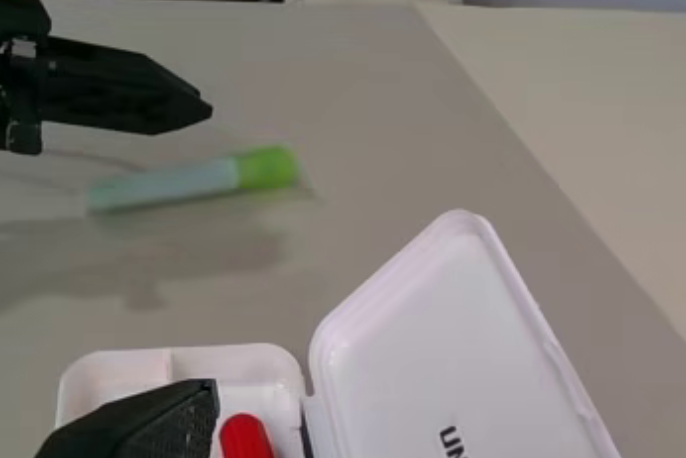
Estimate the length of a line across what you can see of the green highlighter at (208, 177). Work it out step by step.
Actual size ~ 11.4 cm
Edges: (88, 196), (295, 164)
Apparent size = sqrt((295 - 88)**2 + (196 - 164)**2) = 209 px
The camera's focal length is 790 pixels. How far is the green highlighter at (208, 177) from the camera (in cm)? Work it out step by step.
Distance = focal length * actual size / apparent size = 790 * 11.4 / 209 = 43.1 cm
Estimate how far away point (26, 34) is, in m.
0.312
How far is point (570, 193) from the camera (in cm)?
47.6
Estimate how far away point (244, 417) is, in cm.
29.1
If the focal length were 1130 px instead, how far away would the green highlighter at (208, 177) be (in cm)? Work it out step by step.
Distance = focal length * actual size / apparent size = 1130 * 11.4 / 209 = 61.6 cm
